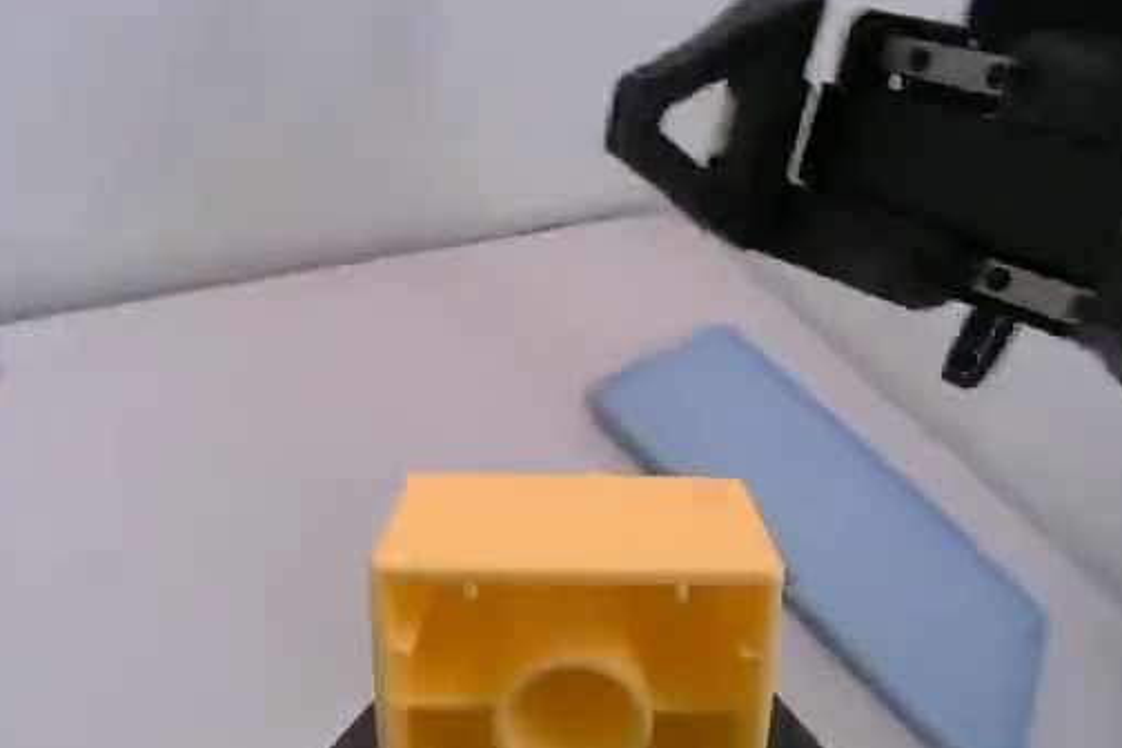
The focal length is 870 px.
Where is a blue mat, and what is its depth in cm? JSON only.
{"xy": [840, 542], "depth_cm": 66.1}
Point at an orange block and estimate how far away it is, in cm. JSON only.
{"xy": [584, 524], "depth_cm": 7.8}
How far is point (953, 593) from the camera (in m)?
0.694
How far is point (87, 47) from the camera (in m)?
0.372
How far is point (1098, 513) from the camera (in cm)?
84.6
